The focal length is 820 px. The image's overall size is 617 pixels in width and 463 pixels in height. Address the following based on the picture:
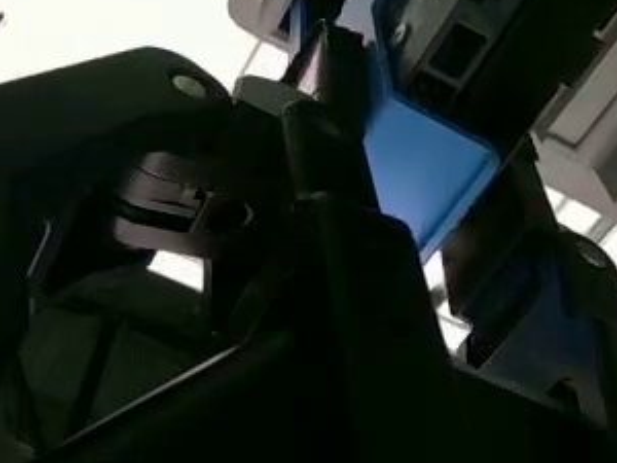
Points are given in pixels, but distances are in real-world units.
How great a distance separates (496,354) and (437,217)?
23mm

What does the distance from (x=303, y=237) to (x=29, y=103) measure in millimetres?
33

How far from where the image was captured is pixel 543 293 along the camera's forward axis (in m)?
0.114

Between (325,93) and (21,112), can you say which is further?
(325,93)

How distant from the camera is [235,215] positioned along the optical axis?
4.42 inches

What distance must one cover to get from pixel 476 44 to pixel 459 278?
0.039 m

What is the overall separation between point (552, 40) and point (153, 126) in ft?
0.185

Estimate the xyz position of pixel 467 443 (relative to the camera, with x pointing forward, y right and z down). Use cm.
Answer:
(7.1, 1.4, 1.8)

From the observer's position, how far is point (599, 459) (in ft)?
0.278

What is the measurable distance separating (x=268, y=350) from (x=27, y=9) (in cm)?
23.3

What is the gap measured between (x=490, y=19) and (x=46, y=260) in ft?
0.220

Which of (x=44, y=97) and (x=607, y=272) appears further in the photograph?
(x=607, y=272)

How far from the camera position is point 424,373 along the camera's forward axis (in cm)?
7.7

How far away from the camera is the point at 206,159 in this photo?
10.8cm

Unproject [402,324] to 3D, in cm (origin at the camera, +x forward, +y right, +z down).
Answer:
(8.1, 0.9, 0.9)

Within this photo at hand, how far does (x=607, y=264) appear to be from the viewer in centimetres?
11.8

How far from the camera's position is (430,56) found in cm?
11.7

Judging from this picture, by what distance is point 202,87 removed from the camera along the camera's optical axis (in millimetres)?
111

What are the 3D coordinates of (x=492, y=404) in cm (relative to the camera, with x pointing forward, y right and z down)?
(8.7, 2.0, 1.8)

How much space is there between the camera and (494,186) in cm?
13.3
